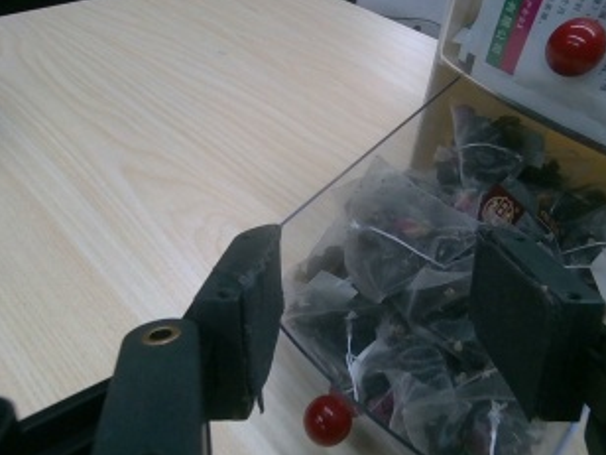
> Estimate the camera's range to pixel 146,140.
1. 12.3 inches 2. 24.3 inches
1
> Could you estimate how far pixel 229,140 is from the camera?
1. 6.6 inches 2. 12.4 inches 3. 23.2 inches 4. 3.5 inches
2
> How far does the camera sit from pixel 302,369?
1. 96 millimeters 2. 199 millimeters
2
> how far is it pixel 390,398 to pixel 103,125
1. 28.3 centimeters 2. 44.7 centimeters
1
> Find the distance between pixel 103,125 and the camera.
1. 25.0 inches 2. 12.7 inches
2
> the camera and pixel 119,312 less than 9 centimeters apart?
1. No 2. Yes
1
